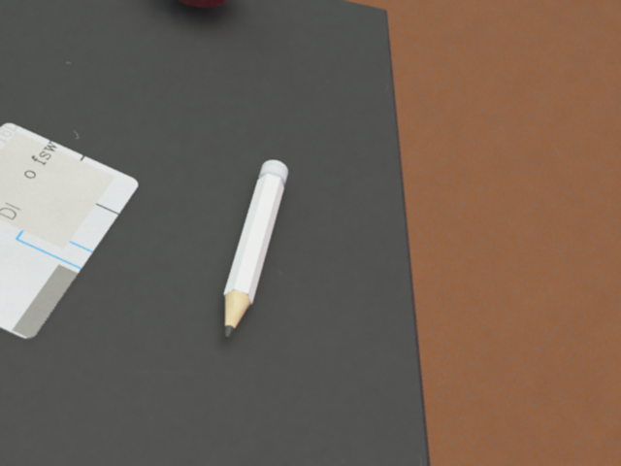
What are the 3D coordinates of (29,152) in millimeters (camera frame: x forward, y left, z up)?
(486, 101, 29)

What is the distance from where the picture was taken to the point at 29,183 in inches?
18.73

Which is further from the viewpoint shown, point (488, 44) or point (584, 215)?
point (488, 44)

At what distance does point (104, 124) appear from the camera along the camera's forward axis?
20.02 inches

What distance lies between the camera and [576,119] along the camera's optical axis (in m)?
1.91

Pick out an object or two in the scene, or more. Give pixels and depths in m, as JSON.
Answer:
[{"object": "card", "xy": [49, 222], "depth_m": 0.466}]

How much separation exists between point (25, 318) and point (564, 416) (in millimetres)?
1159

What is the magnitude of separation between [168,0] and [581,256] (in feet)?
3.99

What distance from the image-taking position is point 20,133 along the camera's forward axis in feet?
1.61

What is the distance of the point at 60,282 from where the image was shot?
0.45 metres

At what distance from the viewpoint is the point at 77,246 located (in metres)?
0.46

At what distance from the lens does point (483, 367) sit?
1535 millimetres

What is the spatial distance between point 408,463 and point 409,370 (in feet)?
0.13

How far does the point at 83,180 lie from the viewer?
484 millimetres

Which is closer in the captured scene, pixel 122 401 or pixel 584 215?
pixel 122 401

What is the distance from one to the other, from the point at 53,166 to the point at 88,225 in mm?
30

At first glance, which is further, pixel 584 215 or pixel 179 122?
pixel 584 215

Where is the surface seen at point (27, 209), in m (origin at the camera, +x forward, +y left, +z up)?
(0.467, 0.097, 0.008)
